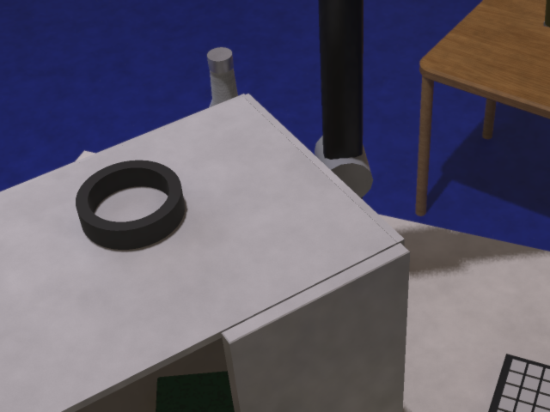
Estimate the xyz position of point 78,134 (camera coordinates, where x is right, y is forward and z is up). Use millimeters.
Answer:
(-592, 2709, 216)

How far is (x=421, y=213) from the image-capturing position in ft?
7.66

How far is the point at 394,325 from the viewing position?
0.84m

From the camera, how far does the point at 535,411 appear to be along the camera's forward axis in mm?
1003

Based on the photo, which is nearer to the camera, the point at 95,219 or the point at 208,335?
the point at 208,335

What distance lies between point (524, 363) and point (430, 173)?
1.44m

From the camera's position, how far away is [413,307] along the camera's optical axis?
115.0cm

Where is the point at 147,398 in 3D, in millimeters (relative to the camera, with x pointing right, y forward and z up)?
(-151, 1061, -228)

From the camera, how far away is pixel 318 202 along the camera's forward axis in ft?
2.77

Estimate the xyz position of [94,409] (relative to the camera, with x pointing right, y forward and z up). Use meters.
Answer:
(-0.212, 1.054, -0.239)

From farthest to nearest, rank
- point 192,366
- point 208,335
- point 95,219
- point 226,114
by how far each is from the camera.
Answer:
point 192,366, point 226,114, point 95,219, point 208,335

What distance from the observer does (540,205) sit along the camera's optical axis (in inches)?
92.19

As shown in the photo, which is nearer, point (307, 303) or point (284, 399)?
point (307, 303)

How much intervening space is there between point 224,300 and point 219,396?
0.30 m

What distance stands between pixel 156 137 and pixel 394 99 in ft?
6.17

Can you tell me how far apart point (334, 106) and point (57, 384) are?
0.47 meters

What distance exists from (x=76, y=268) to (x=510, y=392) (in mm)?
522

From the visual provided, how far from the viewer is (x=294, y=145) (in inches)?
35.80

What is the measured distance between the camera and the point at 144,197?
865 mm

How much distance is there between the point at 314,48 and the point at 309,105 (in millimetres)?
317

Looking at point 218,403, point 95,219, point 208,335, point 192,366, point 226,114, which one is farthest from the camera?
point 192,366

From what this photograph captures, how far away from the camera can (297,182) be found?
86.7 cm
